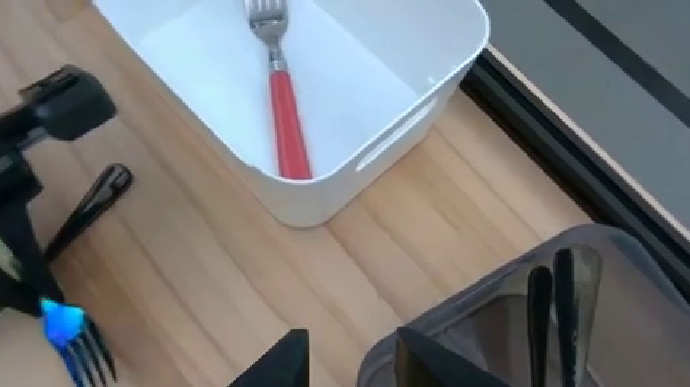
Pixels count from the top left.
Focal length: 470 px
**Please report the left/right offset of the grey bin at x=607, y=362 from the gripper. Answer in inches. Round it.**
6 in to the right.

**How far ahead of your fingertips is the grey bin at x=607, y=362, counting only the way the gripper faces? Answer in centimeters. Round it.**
About 13 cm.

